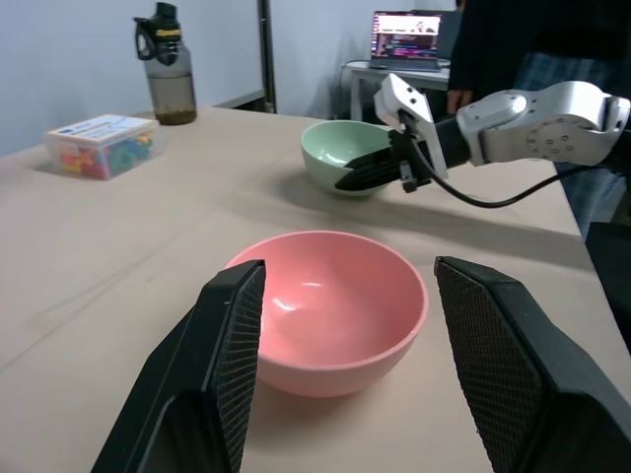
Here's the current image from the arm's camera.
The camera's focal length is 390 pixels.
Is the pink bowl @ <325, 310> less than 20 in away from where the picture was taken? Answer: yes
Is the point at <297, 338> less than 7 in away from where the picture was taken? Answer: no
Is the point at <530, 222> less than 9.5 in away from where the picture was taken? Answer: no
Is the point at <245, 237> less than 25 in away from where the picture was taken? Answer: yes
